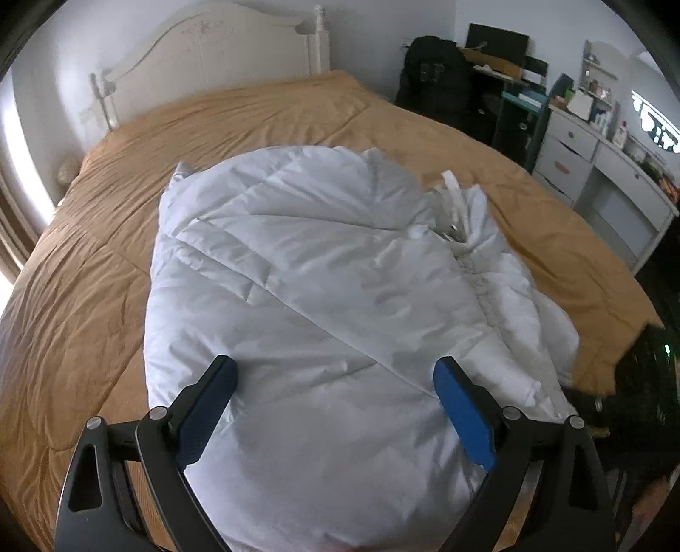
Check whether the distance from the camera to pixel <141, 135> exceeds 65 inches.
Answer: nope
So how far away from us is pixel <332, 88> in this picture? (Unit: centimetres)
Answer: 95.7 centimetres
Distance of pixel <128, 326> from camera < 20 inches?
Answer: yep
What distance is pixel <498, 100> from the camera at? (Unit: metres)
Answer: 0.912 metres
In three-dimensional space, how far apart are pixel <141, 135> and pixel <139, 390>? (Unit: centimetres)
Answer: 135.8 centimetres
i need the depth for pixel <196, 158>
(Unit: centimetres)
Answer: 55.4 centimetres
